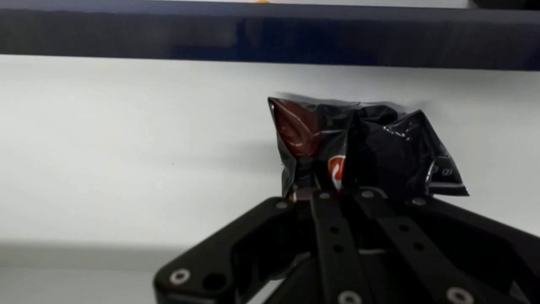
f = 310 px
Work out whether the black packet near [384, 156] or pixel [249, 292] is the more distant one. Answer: the black packet near [384, 156]
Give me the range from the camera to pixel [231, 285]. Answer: about 8.7 centimetres
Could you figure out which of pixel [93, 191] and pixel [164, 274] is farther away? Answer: pixel [93, 191]
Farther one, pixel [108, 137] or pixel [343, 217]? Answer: pixel [108, 137]
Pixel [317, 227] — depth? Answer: about 9.9 centimetres
